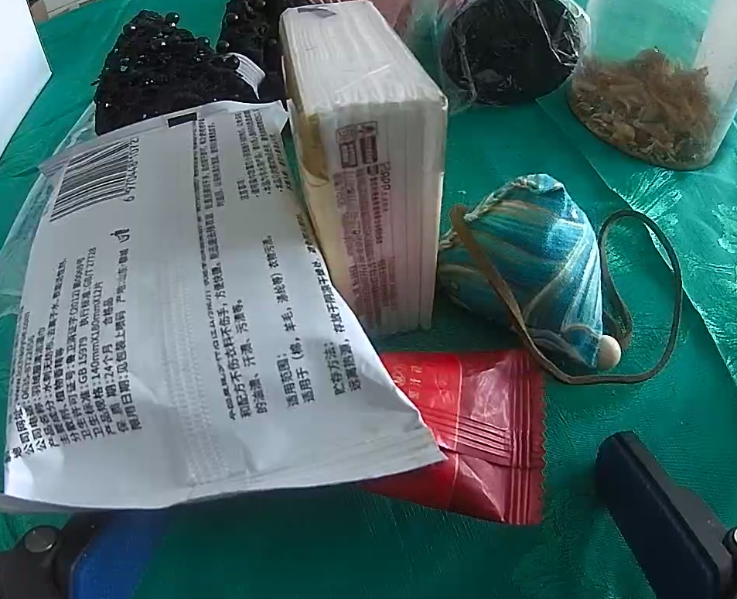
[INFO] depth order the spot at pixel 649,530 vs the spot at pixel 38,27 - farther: the spot at pixel 38,27
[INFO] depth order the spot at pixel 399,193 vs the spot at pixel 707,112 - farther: the spot at pixel 707,112
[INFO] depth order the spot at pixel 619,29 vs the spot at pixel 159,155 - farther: the spot at pixel 619,29
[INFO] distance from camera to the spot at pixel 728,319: 13.2 cm
